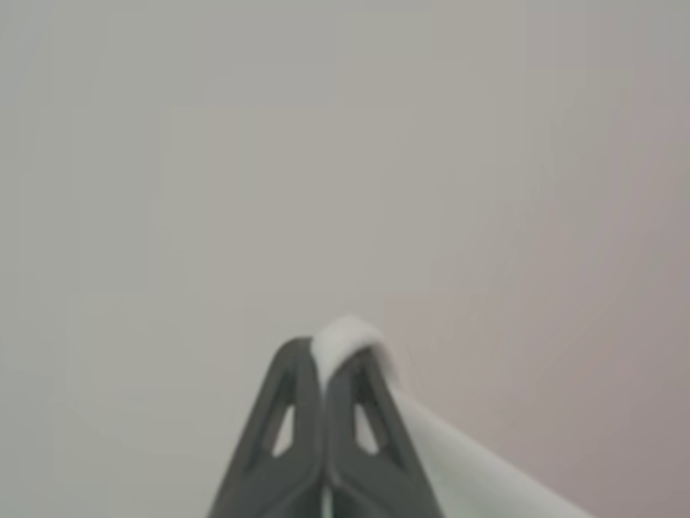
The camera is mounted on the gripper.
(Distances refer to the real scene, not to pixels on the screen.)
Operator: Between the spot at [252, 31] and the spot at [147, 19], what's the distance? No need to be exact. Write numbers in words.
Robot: Four centimetres
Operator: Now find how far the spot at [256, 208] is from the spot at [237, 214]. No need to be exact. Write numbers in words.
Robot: One centimetre
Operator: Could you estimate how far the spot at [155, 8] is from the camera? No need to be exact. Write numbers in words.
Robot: Thirty-one centimetres
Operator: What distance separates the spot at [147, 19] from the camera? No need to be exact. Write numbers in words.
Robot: Thirty-one centimetres
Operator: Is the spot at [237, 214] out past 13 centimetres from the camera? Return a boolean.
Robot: True
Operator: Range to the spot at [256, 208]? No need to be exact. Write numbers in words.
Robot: Thirty-three centimetres
